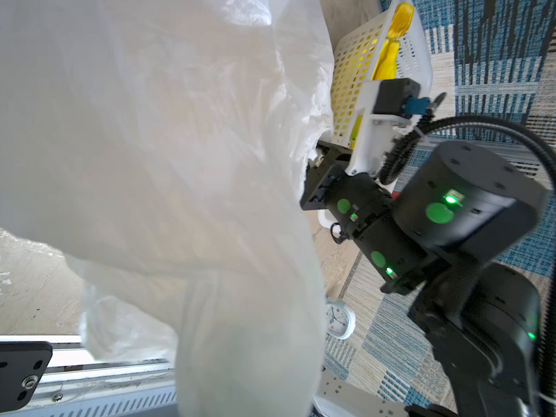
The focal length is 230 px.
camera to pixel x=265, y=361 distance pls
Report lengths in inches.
approx. 8.3 in
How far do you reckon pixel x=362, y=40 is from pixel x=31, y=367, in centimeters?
approx. 61.7 cm
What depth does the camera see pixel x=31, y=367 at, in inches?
approx. 8.9 in
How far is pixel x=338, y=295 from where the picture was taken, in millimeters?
approx. 836 mm
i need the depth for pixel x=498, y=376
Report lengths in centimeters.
approx. 19.2 cm
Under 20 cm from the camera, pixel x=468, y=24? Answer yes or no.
no
